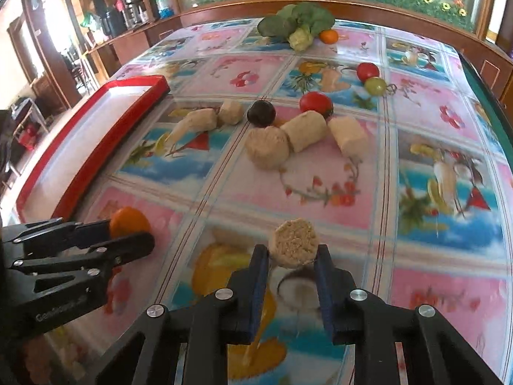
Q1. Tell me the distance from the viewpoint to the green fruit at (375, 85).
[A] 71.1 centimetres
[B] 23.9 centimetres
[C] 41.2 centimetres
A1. B

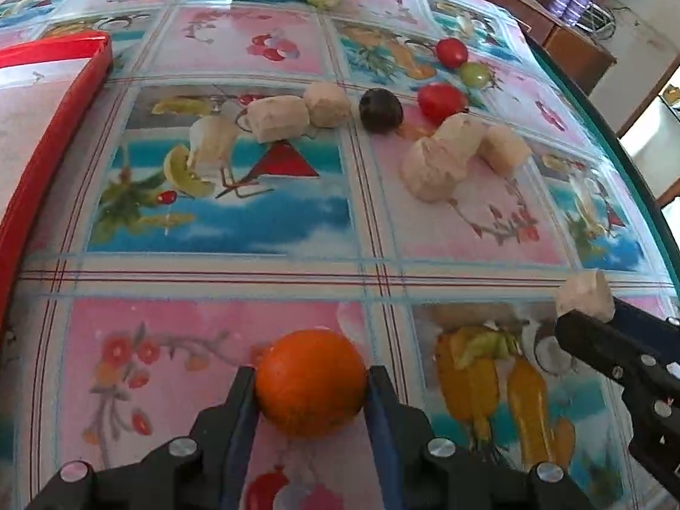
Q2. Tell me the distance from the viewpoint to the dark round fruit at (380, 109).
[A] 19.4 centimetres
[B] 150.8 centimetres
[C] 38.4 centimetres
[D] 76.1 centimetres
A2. A

